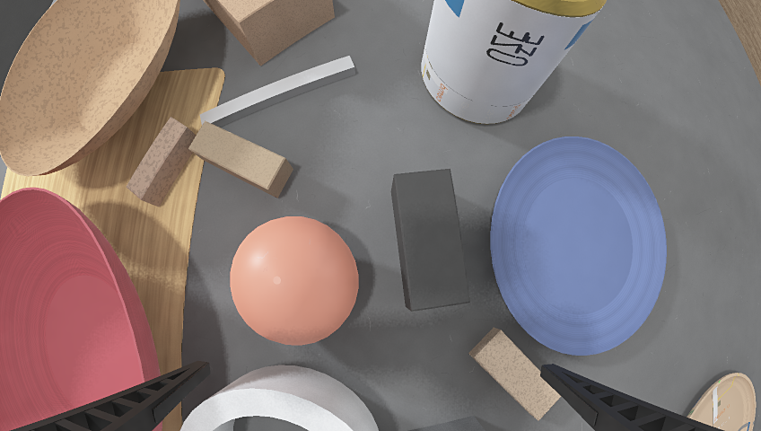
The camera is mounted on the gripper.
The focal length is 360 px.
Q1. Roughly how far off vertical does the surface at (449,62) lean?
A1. 0 deg

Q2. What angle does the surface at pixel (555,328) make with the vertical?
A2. 66 deg

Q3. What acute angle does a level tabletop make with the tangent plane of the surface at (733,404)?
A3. 0 deg

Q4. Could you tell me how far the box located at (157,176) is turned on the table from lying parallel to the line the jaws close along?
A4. 60 deg

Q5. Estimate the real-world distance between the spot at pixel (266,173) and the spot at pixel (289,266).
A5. 0.067 metres

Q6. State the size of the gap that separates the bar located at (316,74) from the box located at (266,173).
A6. 0.004 metres

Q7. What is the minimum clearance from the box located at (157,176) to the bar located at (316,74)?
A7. 0.006 metres

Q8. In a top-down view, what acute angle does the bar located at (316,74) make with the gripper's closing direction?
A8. 22 deg

